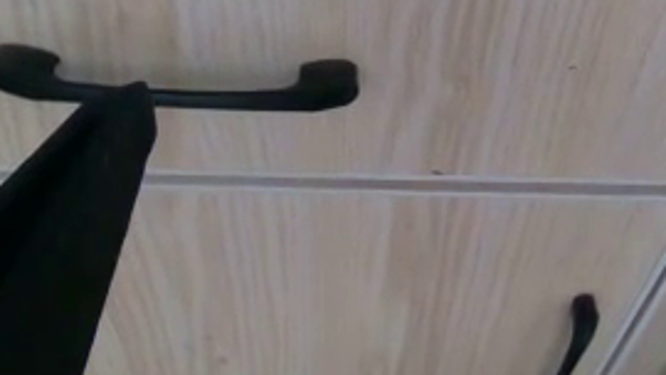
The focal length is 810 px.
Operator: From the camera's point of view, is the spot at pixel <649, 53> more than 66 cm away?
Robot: No.
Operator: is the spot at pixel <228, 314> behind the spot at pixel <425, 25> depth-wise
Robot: Yes.
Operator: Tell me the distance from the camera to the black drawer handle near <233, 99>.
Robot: Around 28.3 cm.
